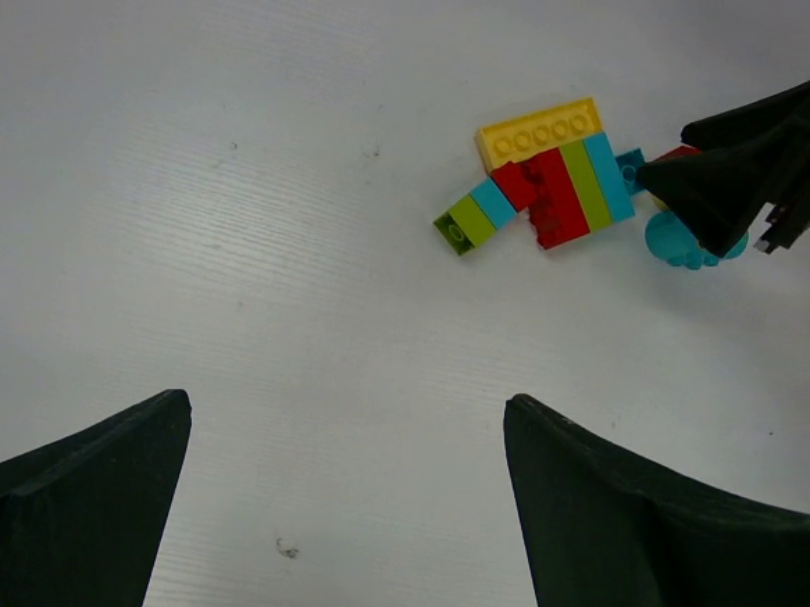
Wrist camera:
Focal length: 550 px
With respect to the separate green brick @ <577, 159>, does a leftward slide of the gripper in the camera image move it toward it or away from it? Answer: away from it
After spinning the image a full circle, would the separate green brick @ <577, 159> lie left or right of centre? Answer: right
